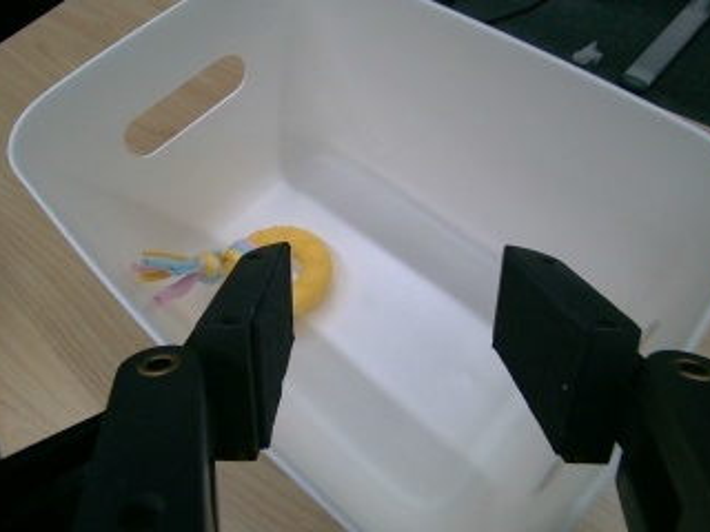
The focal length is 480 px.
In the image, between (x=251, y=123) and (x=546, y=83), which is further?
(x=251, y=123)

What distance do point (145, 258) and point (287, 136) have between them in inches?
4.96

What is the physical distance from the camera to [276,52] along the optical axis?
291 mm

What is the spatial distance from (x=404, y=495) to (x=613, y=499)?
0.350 feet

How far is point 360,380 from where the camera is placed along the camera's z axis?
11.32 inches

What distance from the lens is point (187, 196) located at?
1.005 ft

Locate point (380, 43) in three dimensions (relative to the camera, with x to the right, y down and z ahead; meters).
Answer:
(0.014, -0.122, 0.264)

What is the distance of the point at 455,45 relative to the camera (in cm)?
23.1

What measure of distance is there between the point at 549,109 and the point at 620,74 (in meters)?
1.232

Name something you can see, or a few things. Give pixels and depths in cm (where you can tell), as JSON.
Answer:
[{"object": "yellow ring toy", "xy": [302, 260]}, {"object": "tub", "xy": [666, 167], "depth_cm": 19.8}]

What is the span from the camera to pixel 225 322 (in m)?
0.075

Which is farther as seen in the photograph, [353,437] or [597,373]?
[353,437]

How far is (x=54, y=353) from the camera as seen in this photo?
316 millimetres

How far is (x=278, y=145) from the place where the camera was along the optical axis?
0.338 metres

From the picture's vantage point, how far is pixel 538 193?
26.1 centimetres

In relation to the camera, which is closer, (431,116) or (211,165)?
(431,116)

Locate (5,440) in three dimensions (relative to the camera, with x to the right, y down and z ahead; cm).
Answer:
(-21.3, 10.6, 29.2)

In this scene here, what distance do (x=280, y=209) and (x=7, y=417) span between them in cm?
21.7
